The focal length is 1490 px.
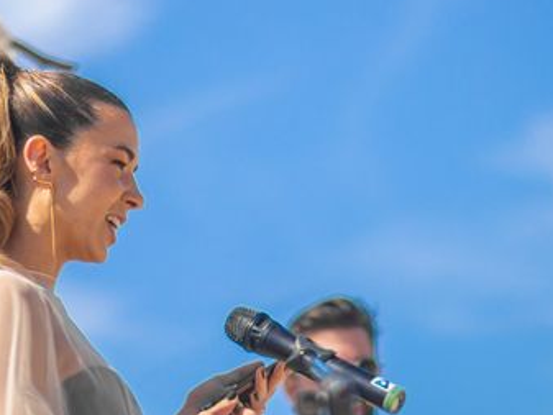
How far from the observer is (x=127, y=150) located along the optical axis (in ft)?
9.20

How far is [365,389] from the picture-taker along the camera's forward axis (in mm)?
2573

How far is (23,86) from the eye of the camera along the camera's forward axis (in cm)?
284

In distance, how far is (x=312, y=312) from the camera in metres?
4.53

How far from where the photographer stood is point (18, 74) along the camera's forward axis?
2.88 m

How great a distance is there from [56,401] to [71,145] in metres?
0.52

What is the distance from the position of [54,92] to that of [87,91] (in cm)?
7

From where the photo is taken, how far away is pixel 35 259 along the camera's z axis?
2.71 metres

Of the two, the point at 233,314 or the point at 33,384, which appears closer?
the point at 33,384

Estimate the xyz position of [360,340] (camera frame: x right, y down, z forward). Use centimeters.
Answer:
(25, 40, 453)

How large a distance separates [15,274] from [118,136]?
1.23ft

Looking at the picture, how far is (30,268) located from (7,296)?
7.8 inches

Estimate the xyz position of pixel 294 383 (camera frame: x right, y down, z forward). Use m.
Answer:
(0.05, 0.52, 4.40)

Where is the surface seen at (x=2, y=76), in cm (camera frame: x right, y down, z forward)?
(-53, -25, 285)

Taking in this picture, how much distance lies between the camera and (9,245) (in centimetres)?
273

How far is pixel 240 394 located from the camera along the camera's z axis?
2.65m

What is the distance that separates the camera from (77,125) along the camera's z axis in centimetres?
278

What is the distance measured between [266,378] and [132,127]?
553 mm

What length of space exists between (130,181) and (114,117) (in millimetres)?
125
